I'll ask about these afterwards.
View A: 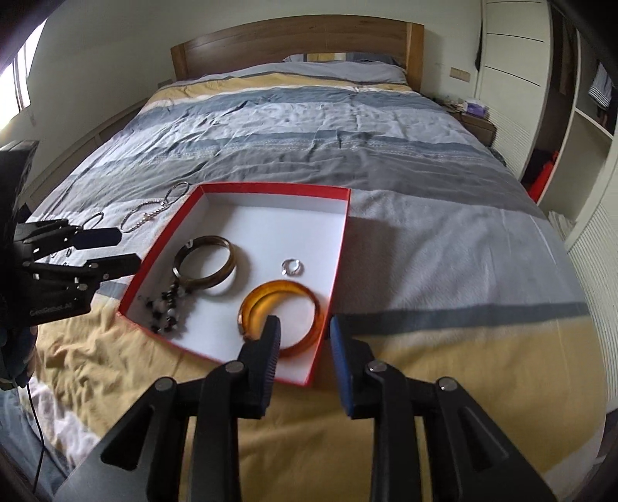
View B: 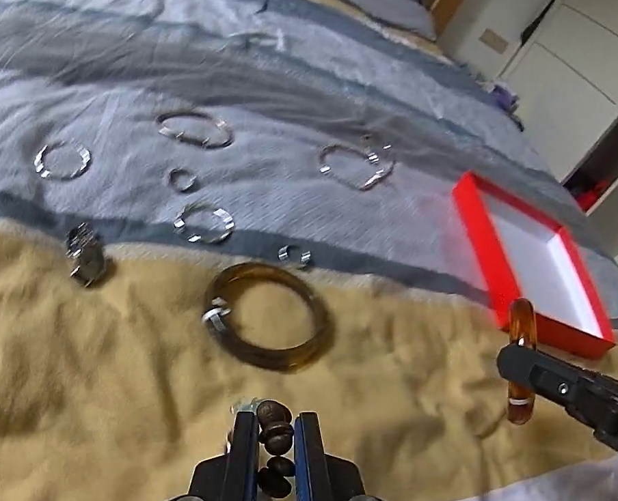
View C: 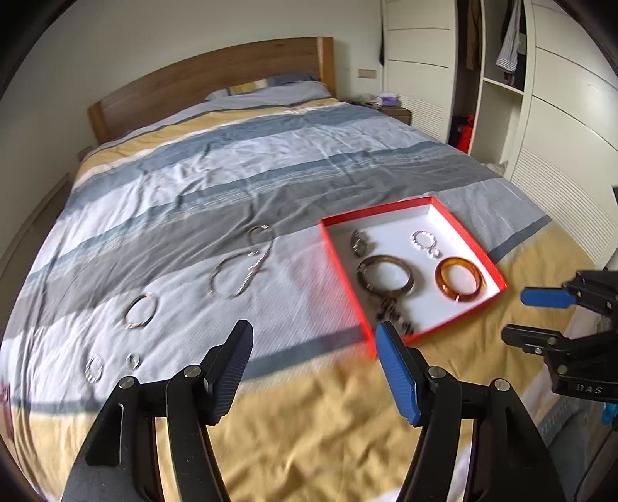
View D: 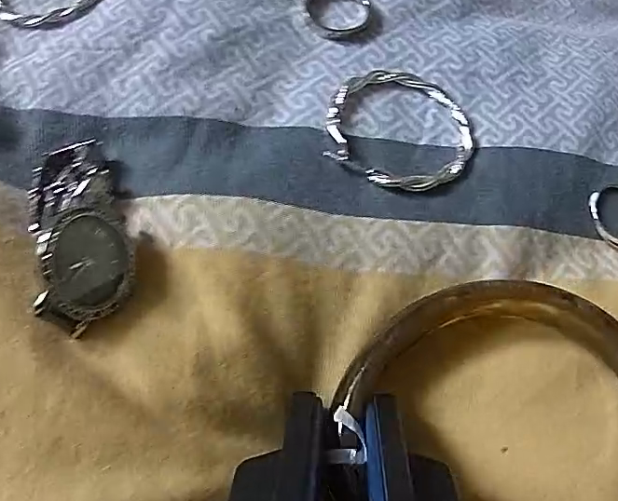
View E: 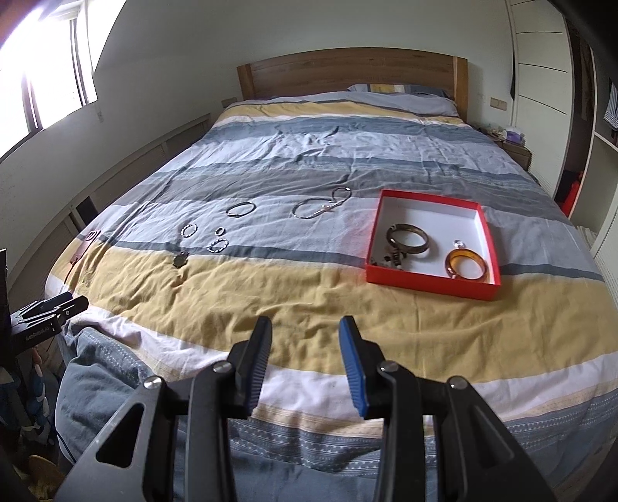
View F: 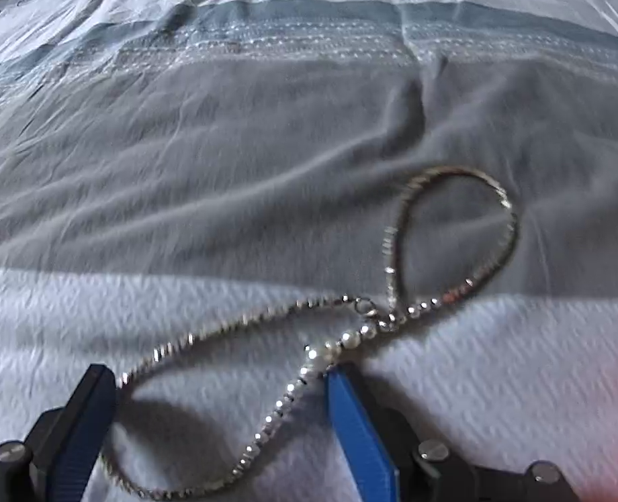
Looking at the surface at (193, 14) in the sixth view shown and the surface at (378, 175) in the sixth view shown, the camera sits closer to the surface at (378, 175) in the sixth view shown.
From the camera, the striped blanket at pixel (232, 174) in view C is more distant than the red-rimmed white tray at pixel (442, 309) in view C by 11.6 inches.
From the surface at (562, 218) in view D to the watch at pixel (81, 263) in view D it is 4.7 inches.
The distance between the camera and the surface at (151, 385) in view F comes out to 4.4 inches.
